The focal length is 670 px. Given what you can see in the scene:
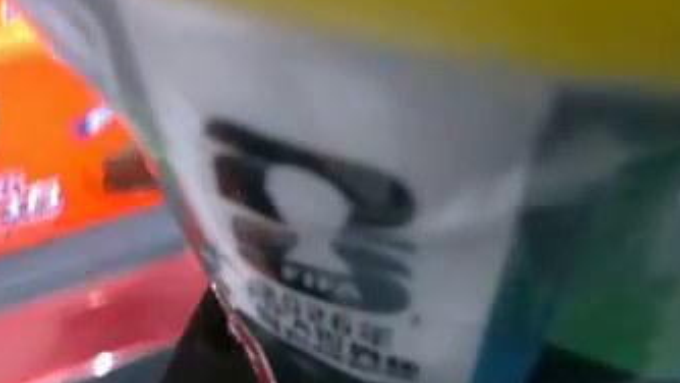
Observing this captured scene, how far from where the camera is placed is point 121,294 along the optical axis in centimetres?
29.8

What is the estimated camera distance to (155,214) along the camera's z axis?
318 millimetres

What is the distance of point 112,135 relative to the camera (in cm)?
26.9

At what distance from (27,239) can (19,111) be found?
75 mm

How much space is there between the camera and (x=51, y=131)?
0.821 feet

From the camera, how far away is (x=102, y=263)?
0.982 ft

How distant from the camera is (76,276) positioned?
0.964 feet

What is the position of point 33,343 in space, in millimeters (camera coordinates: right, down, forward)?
(-127, 63, 292)

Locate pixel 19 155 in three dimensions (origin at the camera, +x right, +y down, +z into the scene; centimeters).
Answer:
(-11.5, -1.3, 25.3)

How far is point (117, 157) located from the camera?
278mm

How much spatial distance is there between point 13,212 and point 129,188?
0.05 metres

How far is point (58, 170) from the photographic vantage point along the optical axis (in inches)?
10.50

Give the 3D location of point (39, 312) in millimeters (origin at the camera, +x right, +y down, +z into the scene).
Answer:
(-121, 49, 285)

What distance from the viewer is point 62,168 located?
0.875 ft
